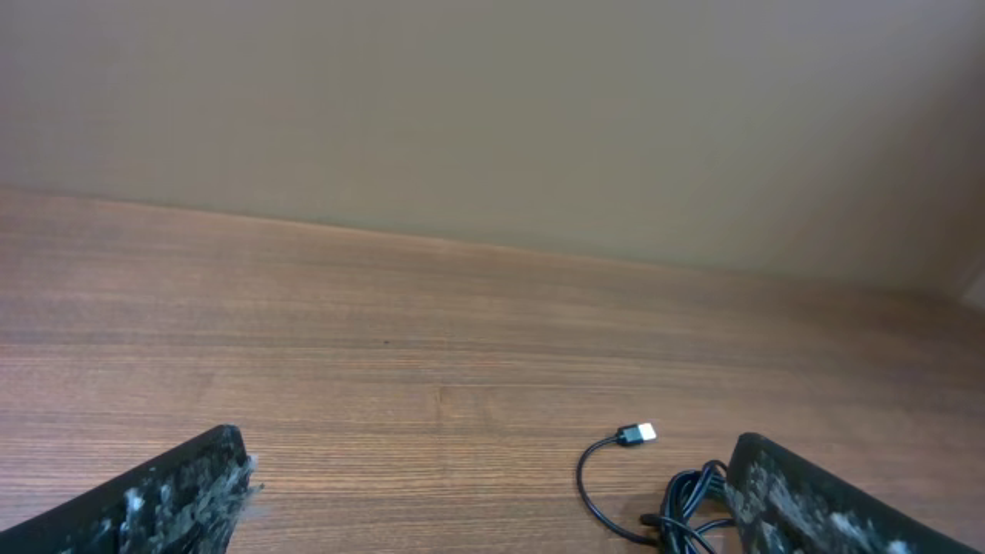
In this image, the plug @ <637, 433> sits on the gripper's right.
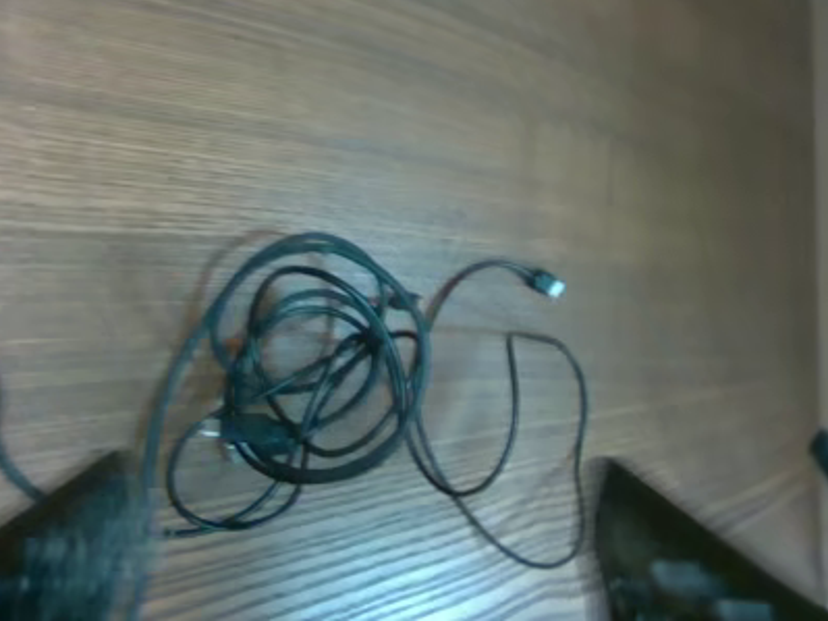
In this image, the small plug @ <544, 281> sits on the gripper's right.
